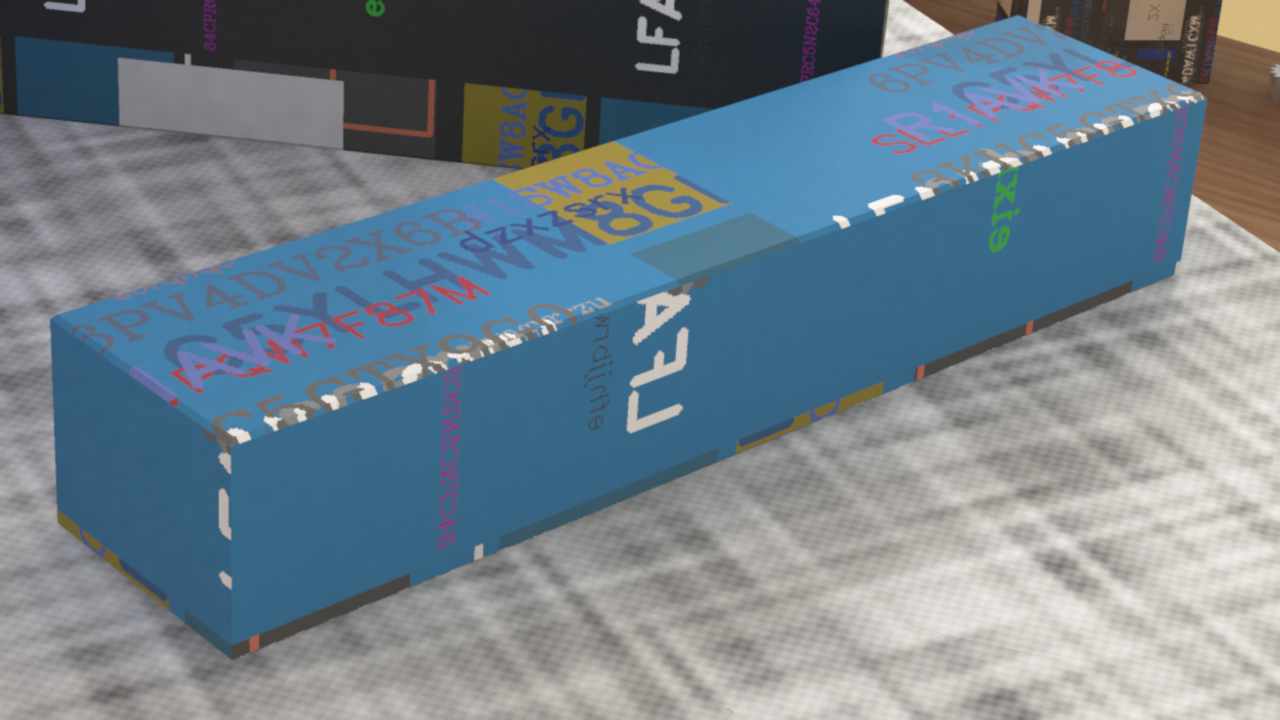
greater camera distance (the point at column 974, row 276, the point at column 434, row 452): The point at column 974, row 276.
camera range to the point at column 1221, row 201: 173.1 cm.
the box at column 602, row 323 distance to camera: 44.4 cm.
